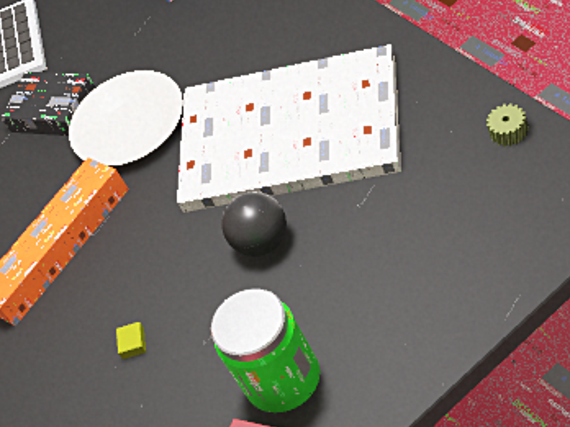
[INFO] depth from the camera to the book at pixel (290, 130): 1.49 m
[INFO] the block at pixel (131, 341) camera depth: 1.39 m
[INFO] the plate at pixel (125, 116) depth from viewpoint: 1.61 m
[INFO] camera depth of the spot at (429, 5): 2.61 m
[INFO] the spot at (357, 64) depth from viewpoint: 1.52 m
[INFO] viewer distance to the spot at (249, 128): 1.51 m
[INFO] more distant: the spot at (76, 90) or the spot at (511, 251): the spot at (76, 90)
